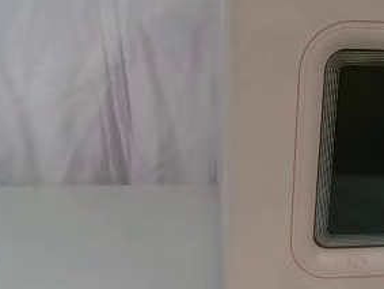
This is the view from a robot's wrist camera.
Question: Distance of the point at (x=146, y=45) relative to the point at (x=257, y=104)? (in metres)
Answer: about 0.387 meters

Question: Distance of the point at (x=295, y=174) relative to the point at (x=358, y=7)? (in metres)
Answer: about 0.099 meters

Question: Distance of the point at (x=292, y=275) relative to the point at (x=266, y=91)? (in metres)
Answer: about 0.121 meters

